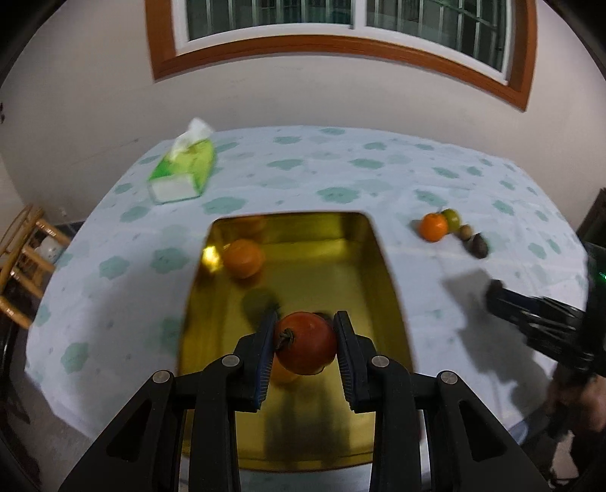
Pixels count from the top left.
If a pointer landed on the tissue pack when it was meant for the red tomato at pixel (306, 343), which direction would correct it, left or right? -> right
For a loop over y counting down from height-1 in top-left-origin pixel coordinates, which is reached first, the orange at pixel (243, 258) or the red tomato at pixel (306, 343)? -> the red tomato
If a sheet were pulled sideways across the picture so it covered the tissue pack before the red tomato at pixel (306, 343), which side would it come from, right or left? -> left
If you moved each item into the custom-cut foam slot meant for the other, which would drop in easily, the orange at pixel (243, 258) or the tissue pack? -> the orange
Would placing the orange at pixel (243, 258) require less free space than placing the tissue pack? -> yes
